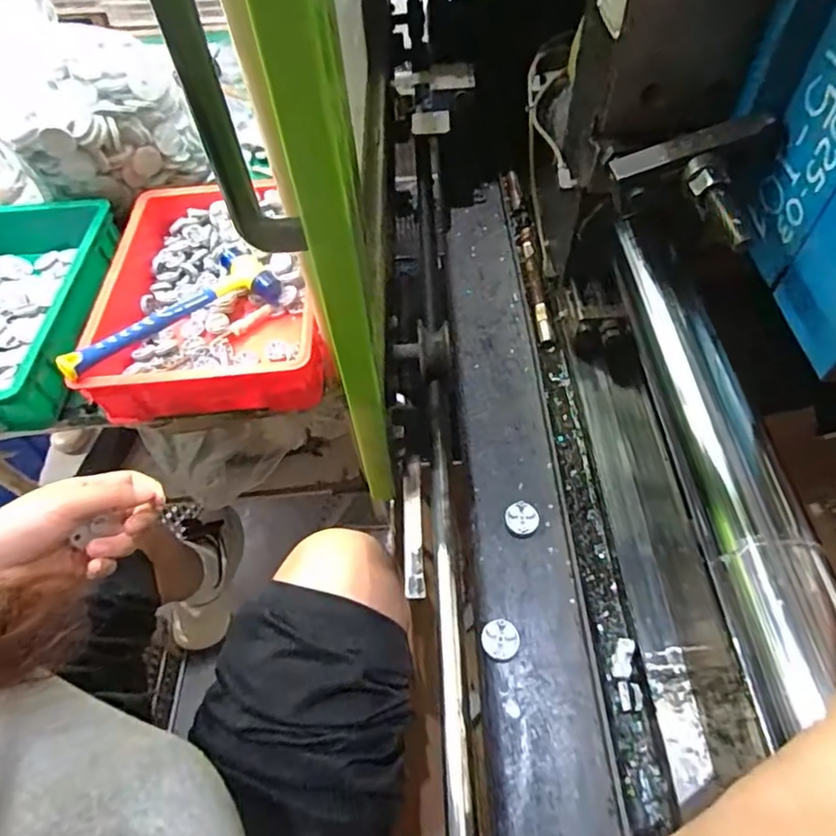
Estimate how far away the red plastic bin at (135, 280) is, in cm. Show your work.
Opposite edges: (66, 383), (326, 383)
True span ≈ 32.9 cm
Span in pixels = 326 − 66 = 260 px
Focal length ≈ 570 px
Distance from the camera = focal length × true span ÷ span in pixels = 570 × 32.9 ÷ 260 = 72.1 cm
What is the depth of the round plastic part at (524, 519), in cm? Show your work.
Opposite edges: (521, 500), (521, 538)
True span ≈ 3.4 cm
Span in pixels = 538 − 500 = 38 px
Distance from the camera = focal length × true span ÷ span in pixels = 570 × 3.4 ÷ 38 = 51.0 cm
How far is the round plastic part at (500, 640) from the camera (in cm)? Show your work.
Opposite edges: (500, 618), (500, 662)
True span ≈ 3.6 cm
Span in pixels = 662 − 618 = 44 px
Distance from the camera = focal length × true span ÷ span in pixels = 570 × 3.6 ÷ 44 = 46.6 cm
